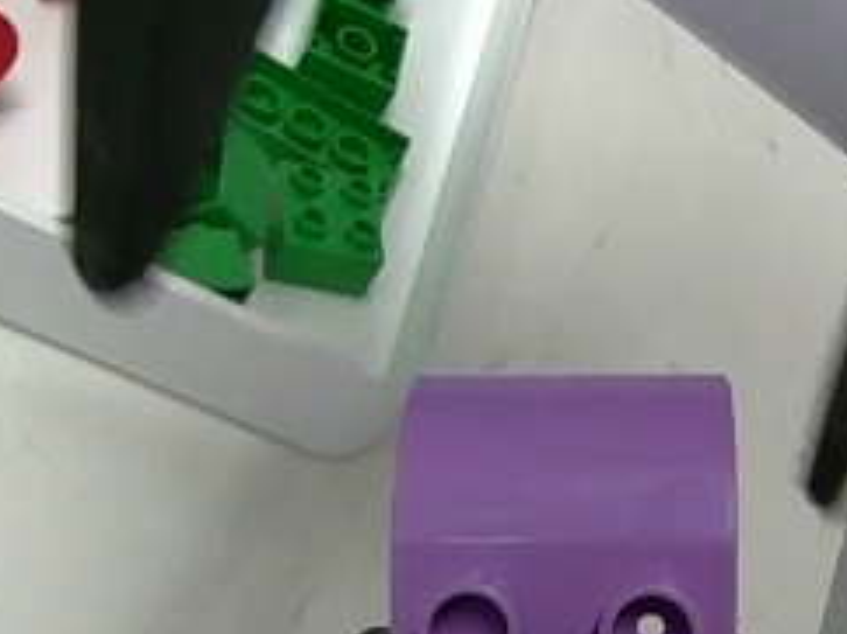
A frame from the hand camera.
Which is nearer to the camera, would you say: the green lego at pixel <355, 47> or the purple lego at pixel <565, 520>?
The purple lego.

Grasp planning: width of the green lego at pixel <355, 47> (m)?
0.03 meters.

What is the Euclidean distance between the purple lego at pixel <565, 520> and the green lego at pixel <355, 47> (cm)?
37 centimeters.

